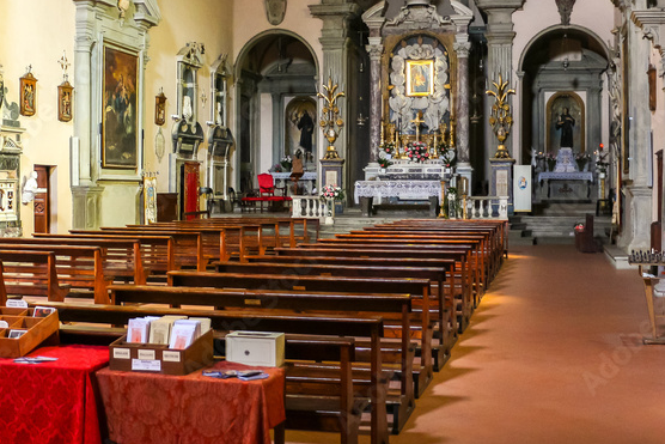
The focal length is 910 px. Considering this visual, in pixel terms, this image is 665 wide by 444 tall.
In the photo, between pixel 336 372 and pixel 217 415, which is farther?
pixel 336 372

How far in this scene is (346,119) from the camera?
847 inches

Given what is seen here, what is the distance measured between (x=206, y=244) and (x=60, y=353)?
7.77 meters

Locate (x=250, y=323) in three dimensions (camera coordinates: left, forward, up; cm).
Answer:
(39, 436, -48)

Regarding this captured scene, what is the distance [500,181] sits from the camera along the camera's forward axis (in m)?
20.5

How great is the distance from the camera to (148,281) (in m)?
8.75

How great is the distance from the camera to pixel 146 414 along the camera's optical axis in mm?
3421

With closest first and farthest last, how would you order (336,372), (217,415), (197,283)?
(217,415), (336,372), (197,283)

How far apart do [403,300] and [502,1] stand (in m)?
17.2

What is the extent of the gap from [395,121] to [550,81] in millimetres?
4183

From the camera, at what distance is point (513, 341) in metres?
7.37

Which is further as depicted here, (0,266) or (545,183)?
(545,183)

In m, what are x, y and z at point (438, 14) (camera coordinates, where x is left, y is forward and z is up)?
(-2.50, 21.28, 4.88)

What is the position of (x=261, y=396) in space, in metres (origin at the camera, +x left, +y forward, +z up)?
(0.25, 3.30, -0.62)

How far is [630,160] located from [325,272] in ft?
29.6

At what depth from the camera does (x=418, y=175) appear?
65.1 feet

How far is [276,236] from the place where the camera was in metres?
11.6

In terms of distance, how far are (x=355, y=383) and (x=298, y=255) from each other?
3044mm

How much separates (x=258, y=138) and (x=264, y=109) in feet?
2.71

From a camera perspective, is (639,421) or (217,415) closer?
(217,415)

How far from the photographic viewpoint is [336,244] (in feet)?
30.1

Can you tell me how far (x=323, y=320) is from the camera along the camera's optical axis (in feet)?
14.0

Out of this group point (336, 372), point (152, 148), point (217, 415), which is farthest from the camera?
point (152, 148)
